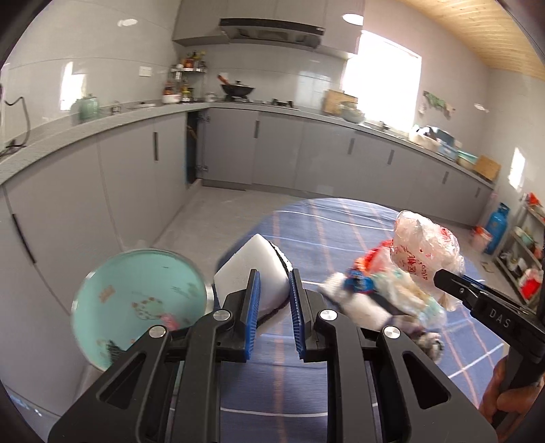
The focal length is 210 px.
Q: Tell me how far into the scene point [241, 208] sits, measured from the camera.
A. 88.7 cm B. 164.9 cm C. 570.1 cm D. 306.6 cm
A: B
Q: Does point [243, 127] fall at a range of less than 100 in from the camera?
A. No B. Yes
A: B
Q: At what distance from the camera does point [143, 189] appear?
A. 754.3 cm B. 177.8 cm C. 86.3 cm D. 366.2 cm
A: C
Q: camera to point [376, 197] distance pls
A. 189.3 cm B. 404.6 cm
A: A
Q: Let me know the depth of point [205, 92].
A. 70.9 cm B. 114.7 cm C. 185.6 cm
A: C
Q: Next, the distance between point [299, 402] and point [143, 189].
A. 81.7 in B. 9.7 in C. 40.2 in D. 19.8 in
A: C
